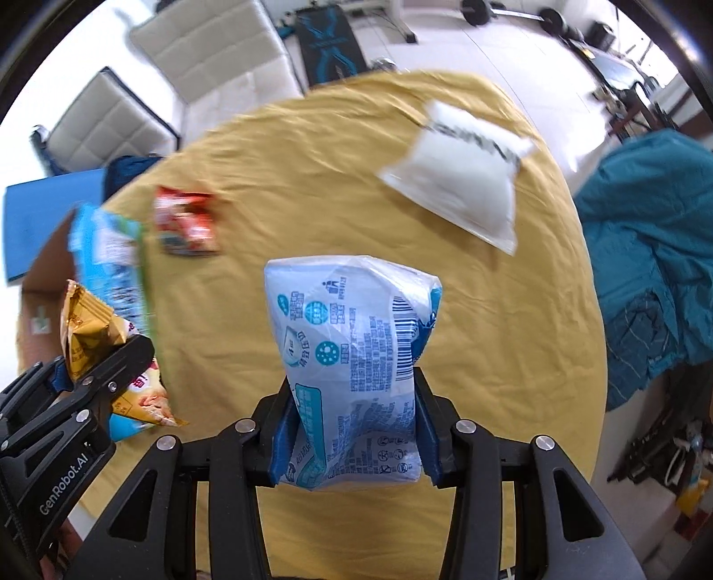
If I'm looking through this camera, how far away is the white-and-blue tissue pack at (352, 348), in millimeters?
~83 mm.
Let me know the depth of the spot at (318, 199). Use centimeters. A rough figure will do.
~25 cm.
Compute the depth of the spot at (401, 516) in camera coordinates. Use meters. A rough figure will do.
~0.22 m.
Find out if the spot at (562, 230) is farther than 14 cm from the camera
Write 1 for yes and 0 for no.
1
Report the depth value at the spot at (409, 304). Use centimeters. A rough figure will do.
~9 cm.
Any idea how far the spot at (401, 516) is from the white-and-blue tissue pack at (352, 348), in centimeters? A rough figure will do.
~26 cm.
